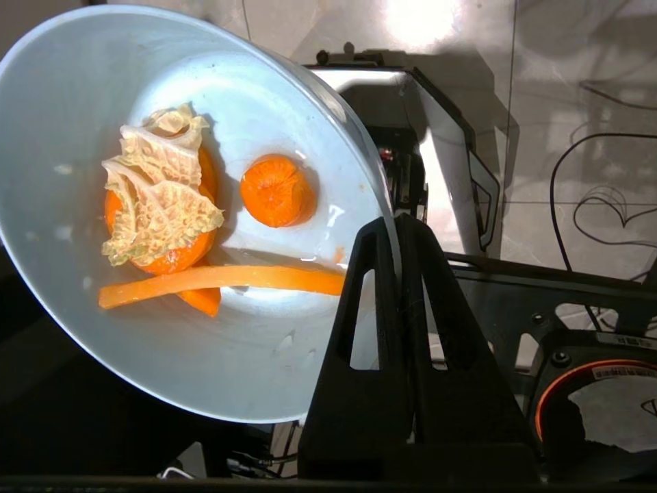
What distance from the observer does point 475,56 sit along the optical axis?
3.100ft

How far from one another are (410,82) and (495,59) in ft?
0.95

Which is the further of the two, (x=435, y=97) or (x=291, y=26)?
(x=291, y=26)

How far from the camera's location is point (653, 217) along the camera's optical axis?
98.5 cm

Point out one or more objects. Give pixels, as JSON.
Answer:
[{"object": "dish", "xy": [145, 274]}, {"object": "scraps", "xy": [192, 213]}]

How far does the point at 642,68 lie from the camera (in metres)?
0.85

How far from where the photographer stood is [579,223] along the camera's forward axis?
3.428 feet

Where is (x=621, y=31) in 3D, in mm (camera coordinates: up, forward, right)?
(429, 836, 582)

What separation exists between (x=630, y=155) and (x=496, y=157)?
28.8cm

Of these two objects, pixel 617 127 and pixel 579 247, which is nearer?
pixel 617 127

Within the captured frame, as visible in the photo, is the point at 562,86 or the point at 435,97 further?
the point at 562,86

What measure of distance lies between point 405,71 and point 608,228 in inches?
25.88

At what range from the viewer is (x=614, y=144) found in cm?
93.8

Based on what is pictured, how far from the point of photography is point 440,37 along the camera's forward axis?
0.95 metres

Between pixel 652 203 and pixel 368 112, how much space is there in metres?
0.71

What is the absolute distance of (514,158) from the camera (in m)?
1.02

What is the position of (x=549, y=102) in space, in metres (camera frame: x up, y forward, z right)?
(0.318, 0.939, 0.486)

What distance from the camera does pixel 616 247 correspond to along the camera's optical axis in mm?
1045
